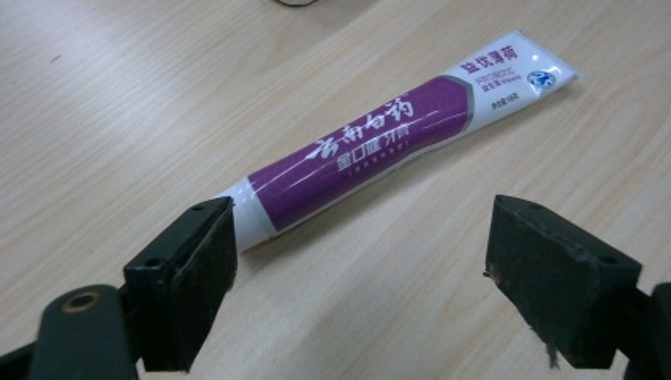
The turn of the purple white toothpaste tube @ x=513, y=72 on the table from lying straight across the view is 31 degrees.
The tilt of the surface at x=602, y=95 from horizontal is 0 degrees.
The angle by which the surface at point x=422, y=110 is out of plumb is 68 degrees.
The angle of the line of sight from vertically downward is 30 degrees.
